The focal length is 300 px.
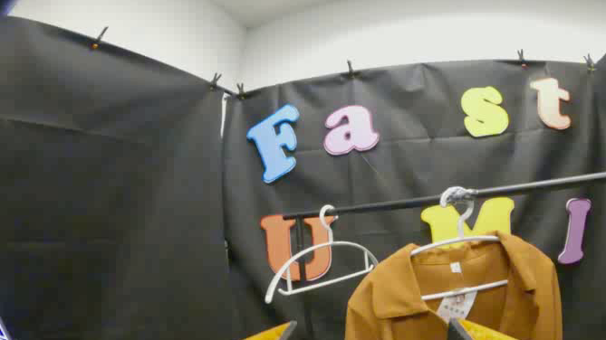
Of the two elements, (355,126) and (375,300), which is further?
(355,126)

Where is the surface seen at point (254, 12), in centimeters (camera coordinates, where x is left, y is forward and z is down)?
(49.5, 206.1, -148.0)

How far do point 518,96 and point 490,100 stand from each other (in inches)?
4.95

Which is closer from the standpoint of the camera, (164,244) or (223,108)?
(164,244)

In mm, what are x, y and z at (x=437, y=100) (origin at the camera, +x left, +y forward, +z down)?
(-497, 989, -314)

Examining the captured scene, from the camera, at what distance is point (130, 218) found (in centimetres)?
81.8

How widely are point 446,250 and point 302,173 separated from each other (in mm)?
767

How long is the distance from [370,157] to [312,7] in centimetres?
174.5

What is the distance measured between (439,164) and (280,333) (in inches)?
37.17

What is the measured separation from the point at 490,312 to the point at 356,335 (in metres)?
0.22

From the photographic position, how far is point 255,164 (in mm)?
1209

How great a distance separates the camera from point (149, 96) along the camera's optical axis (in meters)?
0.97

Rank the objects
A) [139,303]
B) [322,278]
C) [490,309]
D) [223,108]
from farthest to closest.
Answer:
[223,108], [322,278], [139,303], [490,309]

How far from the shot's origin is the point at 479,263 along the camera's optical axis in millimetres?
364

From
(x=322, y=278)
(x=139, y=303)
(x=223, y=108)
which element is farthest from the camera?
(x=223, y=108)

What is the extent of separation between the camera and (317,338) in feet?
3.00

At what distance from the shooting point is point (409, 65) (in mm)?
1077

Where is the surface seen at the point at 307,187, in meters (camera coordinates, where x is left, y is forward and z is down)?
(-0.016, 1.101, 0.076)

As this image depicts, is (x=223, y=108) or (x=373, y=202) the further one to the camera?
(x=223, y=108)

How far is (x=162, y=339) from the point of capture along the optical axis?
72.5cm

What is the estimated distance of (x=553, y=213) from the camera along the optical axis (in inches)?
27.70

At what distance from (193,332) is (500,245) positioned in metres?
1.00

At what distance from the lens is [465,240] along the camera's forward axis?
0.37 m
